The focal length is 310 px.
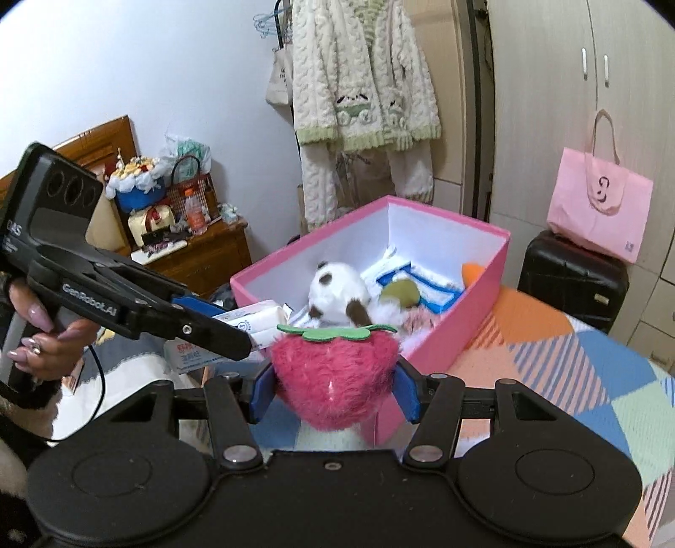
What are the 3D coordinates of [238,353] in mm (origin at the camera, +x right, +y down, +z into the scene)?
(-52, 34, 169)

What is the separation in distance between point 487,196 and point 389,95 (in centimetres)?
56.3

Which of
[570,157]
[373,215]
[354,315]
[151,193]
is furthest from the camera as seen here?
[151,193]

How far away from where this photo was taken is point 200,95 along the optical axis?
1096 mm

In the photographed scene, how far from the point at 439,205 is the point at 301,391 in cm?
135.1

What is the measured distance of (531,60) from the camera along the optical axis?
60.9cm

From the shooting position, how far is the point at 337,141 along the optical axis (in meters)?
0.94

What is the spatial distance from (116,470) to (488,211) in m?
1.25

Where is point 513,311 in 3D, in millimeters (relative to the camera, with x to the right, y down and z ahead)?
(256, 26, 392)

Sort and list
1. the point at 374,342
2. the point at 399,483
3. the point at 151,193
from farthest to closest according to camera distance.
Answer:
the point at 151,193 > the point at 374,342 > the point at 399,483

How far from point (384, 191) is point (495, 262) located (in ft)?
3.96

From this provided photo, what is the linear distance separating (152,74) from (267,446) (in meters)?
1.42

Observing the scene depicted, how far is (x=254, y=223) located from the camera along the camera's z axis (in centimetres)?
157.1

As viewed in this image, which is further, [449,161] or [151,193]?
[449,161]

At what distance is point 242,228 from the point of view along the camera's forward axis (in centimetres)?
113.3

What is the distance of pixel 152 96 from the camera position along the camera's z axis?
97.1 cm

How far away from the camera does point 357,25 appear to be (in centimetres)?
73.5

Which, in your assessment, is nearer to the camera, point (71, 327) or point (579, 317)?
point (71, 327)

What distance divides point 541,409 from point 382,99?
1.10 meters

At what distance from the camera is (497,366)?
0.33 metres

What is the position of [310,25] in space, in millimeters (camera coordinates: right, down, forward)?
(-65, -806, 690)

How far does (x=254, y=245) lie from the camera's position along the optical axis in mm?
1635
